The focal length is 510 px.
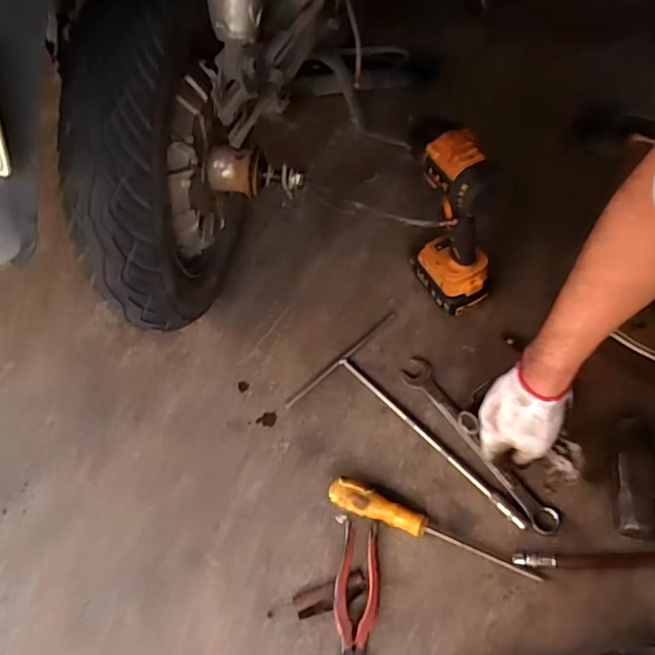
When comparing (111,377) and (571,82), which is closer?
(111,377)

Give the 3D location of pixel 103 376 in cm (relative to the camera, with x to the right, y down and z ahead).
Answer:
(-30.0, 6.6, 73.9)

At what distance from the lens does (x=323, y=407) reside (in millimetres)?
671

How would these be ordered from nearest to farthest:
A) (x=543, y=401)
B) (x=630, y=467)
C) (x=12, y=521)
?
(x=543, y=401) < (x=630, y=467) < (x=12, y=521)

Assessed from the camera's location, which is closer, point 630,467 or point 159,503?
point 630,467

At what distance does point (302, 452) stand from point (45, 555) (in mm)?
310

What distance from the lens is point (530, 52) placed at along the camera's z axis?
1184mm

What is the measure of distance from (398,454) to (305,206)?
0.429 meters

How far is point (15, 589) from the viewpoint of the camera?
24.06 inches

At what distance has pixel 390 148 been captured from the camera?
95.5cm

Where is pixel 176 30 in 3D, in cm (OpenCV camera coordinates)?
(-13.2, -26.9, 48.0)

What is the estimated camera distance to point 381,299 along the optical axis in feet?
2.469

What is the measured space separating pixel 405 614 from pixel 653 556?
0.914 ft

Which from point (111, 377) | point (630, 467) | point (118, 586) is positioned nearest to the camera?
point (630, 467)

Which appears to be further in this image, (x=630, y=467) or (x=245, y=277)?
(x=245, y=277)

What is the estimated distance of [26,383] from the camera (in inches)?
28.88

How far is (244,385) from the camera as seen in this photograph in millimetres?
707

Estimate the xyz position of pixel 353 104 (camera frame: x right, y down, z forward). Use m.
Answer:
(0.054, -0.410, 0.937)

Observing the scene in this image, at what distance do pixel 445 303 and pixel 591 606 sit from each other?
395 mm

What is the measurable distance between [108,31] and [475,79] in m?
1.004

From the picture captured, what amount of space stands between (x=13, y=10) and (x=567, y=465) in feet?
1.988

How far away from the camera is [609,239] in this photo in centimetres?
38.6

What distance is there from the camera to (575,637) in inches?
19.72
